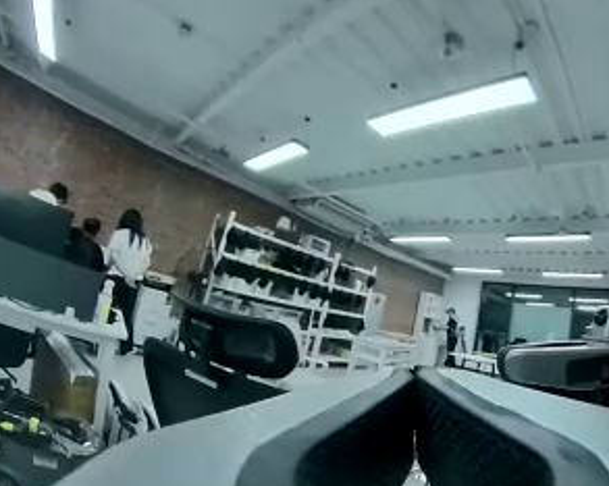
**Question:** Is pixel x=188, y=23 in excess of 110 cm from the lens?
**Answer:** yes

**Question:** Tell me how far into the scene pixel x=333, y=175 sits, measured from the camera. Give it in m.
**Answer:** around 4.558 m

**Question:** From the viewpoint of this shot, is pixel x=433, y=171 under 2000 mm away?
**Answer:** no

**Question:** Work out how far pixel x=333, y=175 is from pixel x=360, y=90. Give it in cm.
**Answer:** around 208.8 cm

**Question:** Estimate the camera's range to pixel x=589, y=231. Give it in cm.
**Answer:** around 308.1 cm

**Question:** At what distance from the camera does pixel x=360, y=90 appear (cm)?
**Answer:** around 249.6 cm

